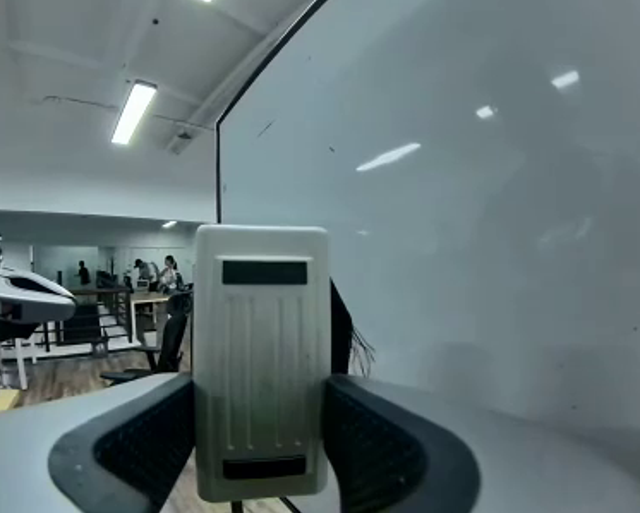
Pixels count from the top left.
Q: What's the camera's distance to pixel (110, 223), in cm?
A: 404.5 cm
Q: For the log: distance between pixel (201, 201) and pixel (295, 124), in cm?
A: 467.3 cm
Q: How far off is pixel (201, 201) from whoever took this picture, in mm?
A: 4453 mm
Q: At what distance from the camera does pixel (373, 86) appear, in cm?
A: 28.3 cm
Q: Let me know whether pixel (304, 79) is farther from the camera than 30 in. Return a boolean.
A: false
